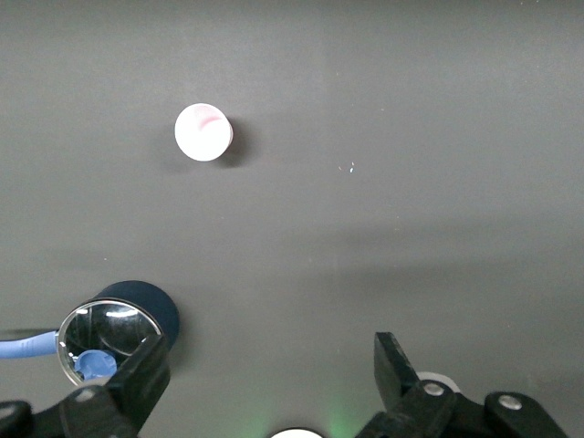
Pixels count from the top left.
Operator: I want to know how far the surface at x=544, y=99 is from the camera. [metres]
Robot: That's 0.544 meters.
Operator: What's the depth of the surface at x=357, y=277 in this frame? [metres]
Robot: Estimated at 0.618 meters.
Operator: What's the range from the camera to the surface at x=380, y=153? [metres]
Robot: Close to 0.567 meters.
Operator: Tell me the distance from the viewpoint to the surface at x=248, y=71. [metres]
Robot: About 0.539 meters from the camera.
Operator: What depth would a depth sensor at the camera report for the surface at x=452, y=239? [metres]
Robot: Depth: 0.600 meters.
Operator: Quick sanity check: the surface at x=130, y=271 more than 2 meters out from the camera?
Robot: no
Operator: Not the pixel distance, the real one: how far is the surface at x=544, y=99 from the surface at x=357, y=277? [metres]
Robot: ~0.408 meters
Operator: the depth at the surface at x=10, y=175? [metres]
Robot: Around 0.580 meters.
